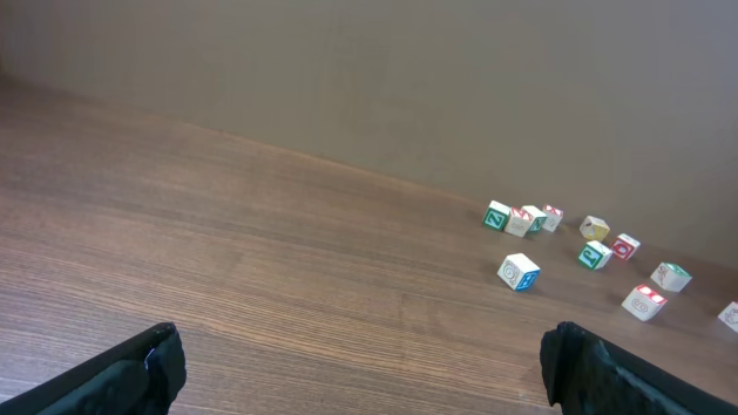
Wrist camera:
Question: I'd like the distance from the camera to point (x=15, y=32).
[1] 0.536 m
[2] 0.989 m
Answer: 1

Question: I'd like the distance from the camera to point (x=358, y=199).
[1] 0.528 m
[2] 1.090 m
Answer: 1

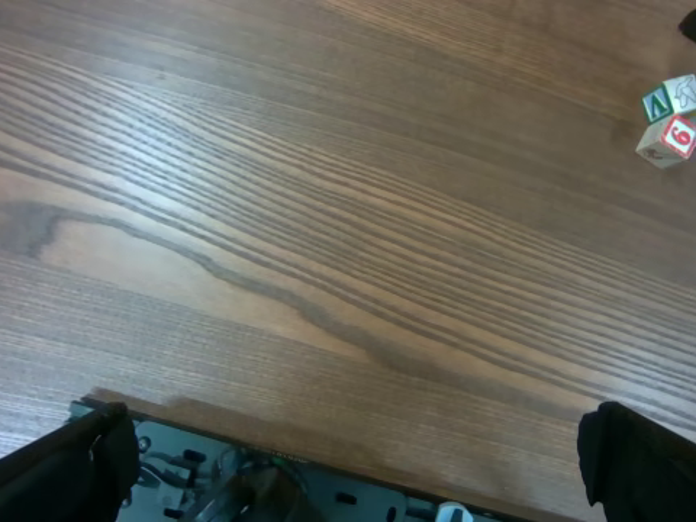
Question: I'd like the distance from the camera to point (x=216, y=266).
[1] 0.354 m
[2] 0.671 m
Answer: 1

Question: I'd like the distance from the camera to point (x=224, y=383).
[1] 1.396 m
[2] 0.343 m
[3] 0.547 m
[4] 0.874 m
Answer: 2

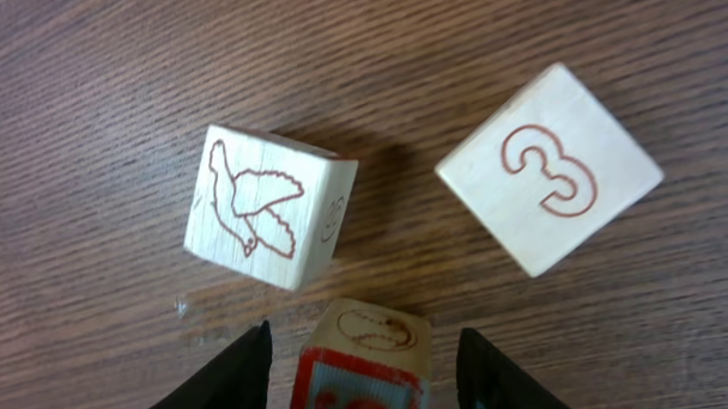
Question: I'd like the distance from the camera to point (x=47, y=71).
[1] 0.217 m
[2] 0.124 m
Answer: 2

Question: I'd like the distance from the camera to point (x=560, y=154).
[1] 0.134 m
[2] 0.072 m
Answer: 2

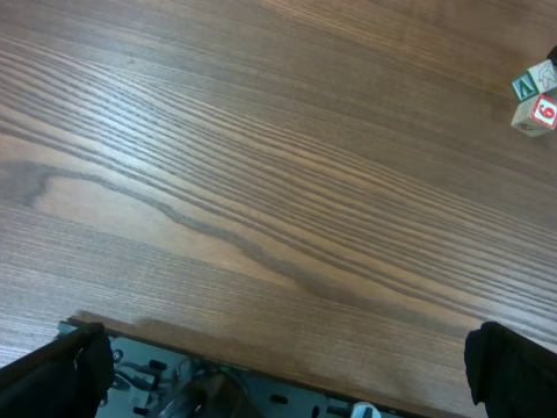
Question: I'd like the distance from the camera to point (x=131, y=27).
[1] 0.233 m
[2] 0.375 m
Answer: 2

Question: I'd like the distance from the camera to point (x=113, y=240).
[1] 0.347 m
[2] 0.238 m
Answer: 1

